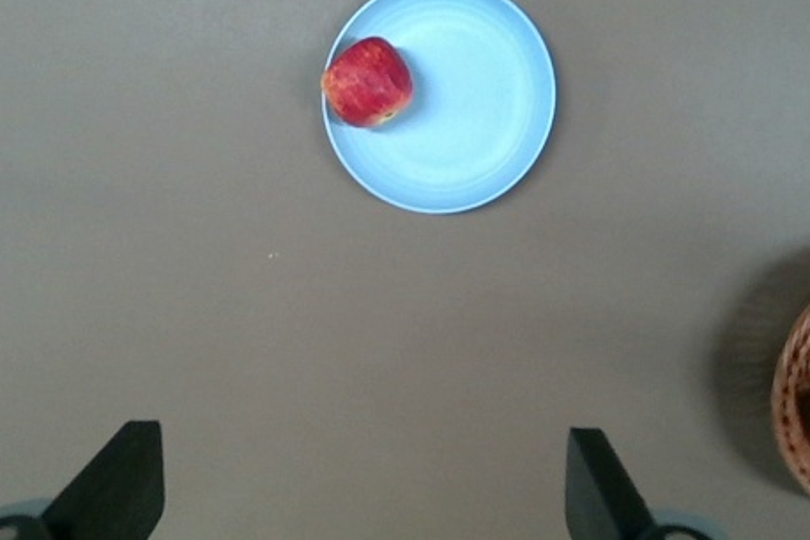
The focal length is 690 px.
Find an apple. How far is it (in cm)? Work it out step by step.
Pixel: (366, 80)
Endpoints: (331, 108), (403, 60)
Size in the image = sqrt((403 - 331)^2 + (108 - 60)^2) = 87 px
Actual size ≈ 7.0 cm
Depth = focal length * actual size / size in the image = 690 * 7.0 / 87 = 55.5 cm
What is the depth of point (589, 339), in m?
0.628
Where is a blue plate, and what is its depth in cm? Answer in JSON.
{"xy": [478, 112], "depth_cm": 60.2}
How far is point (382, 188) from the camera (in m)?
0.610
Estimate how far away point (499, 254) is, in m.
0.625
